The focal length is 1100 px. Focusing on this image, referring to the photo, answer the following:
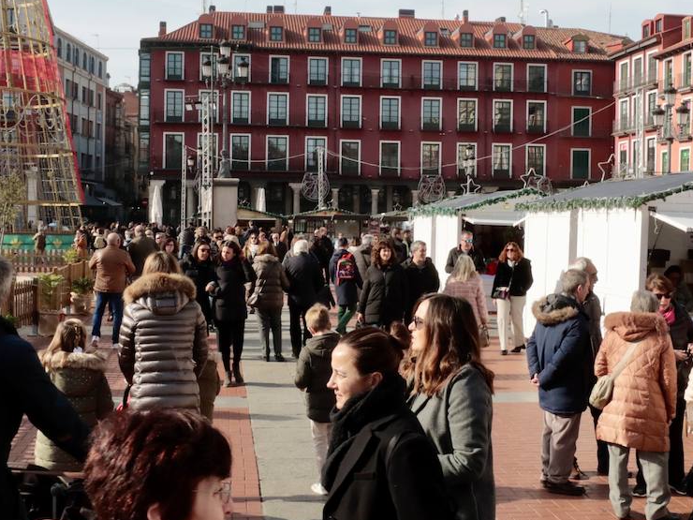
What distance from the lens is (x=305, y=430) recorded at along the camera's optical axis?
968 centimetres

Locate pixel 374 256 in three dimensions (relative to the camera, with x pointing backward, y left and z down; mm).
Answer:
(-12671, -318, -40)

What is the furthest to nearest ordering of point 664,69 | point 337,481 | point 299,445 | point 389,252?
point 664,69 > point 389,252 > point 299,445 > point 337,481

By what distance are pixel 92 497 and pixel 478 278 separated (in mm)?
11673

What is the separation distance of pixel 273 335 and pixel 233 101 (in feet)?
187

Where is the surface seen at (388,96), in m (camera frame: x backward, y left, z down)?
(-70.31, -2.64, -10.27)

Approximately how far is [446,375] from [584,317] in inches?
150

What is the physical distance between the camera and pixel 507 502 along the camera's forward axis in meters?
7.32

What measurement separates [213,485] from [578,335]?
5.82 meters

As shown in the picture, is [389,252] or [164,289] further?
[389,252]

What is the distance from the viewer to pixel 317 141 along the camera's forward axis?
2753 inches

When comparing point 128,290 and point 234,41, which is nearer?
point 128,290

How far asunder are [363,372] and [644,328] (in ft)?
12.6

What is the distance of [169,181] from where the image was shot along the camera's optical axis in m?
69.2

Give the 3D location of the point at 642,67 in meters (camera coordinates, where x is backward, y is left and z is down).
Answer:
(-62.49, -16.62, -10.73)

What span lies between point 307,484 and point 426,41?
6600 centimetres

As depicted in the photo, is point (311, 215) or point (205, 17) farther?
point (205, 17)

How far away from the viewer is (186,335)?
6.56 metres

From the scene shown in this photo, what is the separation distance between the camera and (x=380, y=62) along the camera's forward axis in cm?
7045

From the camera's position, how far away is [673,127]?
50.7 meters

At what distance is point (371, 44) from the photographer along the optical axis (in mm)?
71278

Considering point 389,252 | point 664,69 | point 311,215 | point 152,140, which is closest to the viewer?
point 389,252

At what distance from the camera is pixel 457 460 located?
3.76 meters
